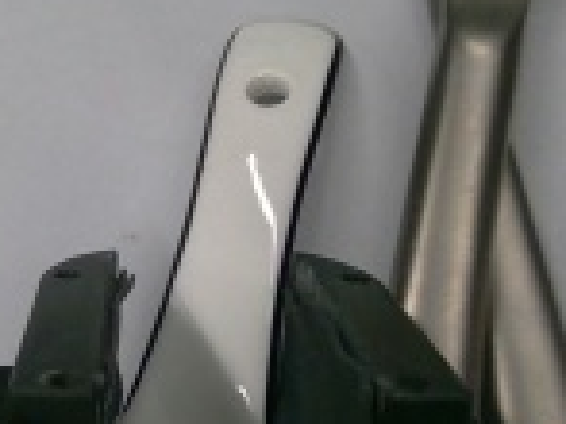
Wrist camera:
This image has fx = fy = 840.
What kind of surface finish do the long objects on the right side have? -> Dull, silvery metal
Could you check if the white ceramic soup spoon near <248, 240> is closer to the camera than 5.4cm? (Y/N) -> N
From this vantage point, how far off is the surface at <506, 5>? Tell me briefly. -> 12.4cm.
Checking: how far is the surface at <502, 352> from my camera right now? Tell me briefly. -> Close to 11.5cm.
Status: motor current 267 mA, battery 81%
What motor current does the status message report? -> 267 mA
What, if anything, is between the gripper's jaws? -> A glossy utensil-like handle is between the gripper's jaws.
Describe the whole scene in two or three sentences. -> Two dark gripper jaws reach up from the bottom of the view, with a white handle between them that has a hole near its end and a dark edge. On the right are two silvery metal pieces, one partly behind the other. Everything is set against a plain, pale grey surface.
